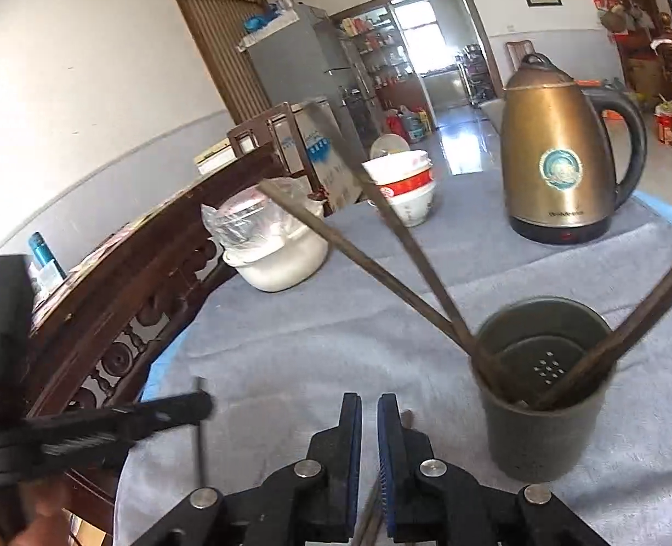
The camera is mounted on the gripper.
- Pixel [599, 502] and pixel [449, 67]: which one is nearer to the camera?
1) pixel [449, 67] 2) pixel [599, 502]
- 2
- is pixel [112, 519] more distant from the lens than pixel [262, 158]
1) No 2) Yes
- 1
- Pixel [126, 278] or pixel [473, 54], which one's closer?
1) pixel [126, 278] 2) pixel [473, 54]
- 1
